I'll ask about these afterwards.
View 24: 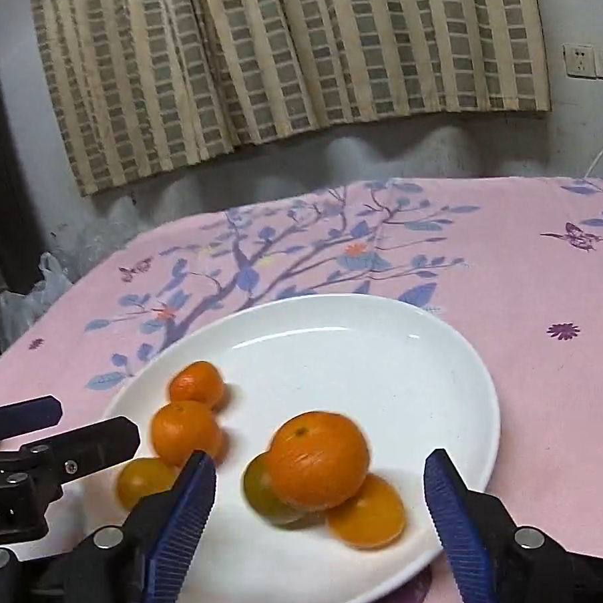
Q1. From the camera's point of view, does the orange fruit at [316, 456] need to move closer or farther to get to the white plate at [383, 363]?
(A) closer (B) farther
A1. B

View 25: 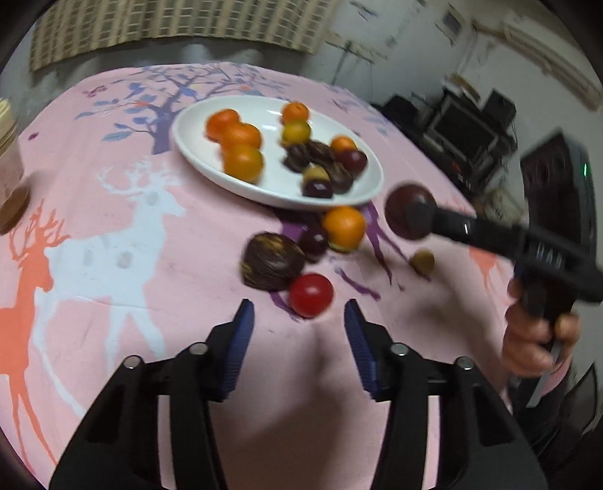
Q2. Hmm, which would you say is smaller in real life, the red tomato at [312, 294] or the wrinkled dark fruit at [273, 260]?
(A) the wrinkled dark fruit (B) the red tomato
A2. B

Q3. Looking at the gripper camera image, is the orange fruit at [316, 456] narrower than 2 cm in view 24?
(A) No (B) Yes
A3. A

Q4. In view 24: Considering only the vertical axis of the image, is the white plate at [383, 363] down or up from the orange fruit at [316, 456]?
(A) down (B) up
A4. B

